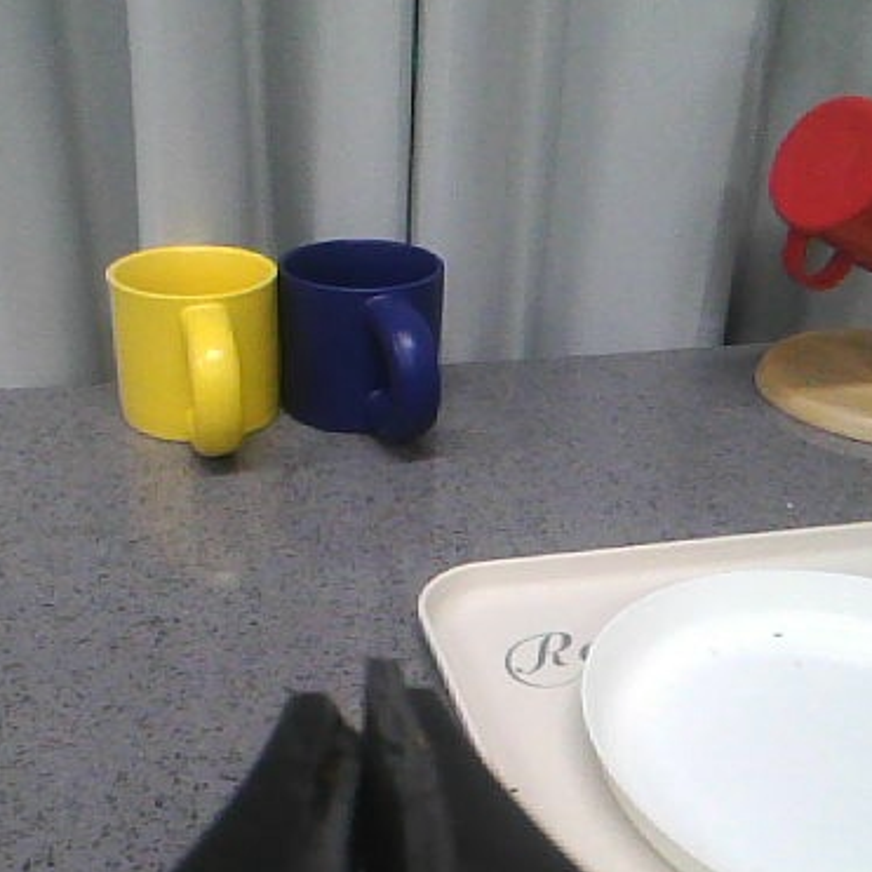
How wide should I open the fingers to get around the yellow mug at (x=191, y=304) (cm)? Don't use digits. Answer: eight centimetres
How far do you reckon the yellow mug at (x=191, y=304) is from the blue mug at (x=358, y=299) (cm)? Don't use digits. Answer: eight centimetres
